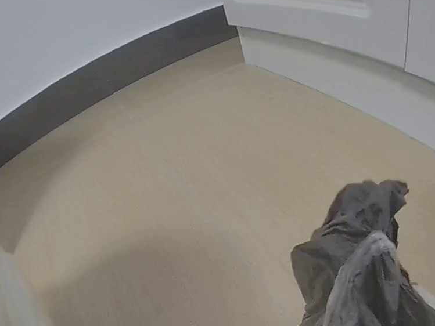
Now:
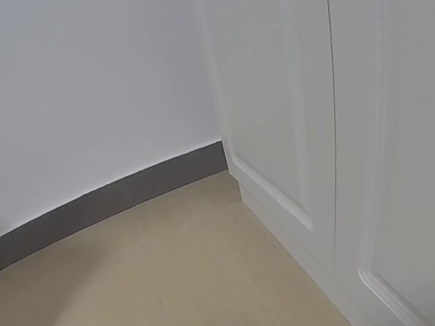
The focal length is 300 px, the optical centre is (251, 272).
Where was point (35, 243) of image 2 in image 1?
[0, 156]
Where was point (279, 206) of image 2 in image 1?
[314, 14]
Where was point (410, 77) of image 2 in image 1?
out of view
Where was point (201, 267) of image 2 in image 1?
[213, 119]
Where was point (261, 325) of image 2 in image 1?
[312, 155]
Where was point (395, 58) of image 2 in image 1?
out of view
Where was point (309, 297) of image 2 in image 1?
[362, 125]
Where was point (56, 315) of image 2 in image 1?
[30, 213]
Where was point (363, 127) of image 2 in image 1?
out of view
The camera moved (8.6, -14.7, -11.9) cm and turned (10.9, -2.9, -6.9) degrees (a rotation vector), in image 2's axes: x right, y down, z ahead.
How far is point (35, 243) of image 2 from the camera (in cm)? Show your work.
Same point in image 1: (0, 156)
Lens distortion: too large to triangulate
Estimated depth: about 74.8 cm
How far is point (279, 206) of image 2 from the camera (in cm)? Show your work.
Same point in image 1: (314, 14)
Lens distortion: too large to triangulate
Estimated depth: about 47.3 cm
